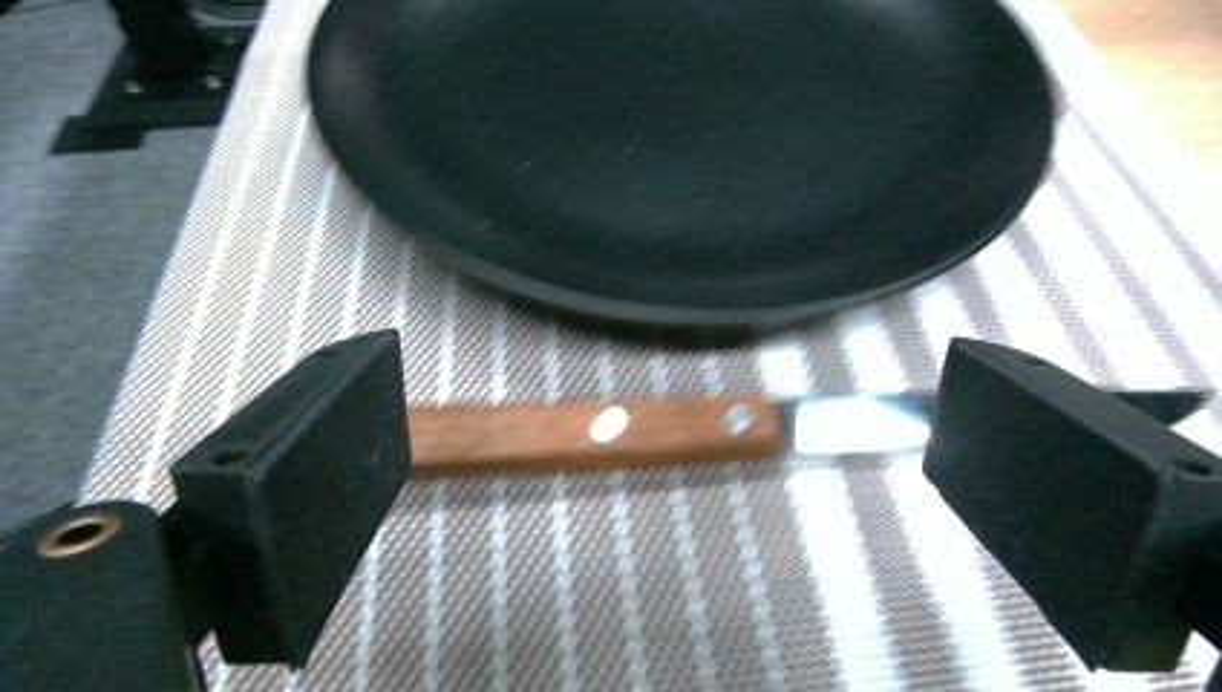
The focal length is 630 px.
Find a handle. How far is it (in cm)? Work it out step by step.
Position in the image: (577, 436)
Edges: (594, 401), (596, 467)
Size in the image = √((596 − 594)² + (467 − 401)²) = 66 px
Real size ≈ 1.4 cm
Distance = focal length × real size / size in the image = 630 × 1.4 / 66 = 13.4 cm
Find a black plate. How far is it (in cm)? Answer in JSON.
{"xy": [672, 162], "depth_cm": 18.1}
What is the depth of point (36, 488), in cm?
73.5
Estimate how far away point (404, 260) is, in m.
0.169
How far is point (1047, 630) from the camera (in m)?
0.121
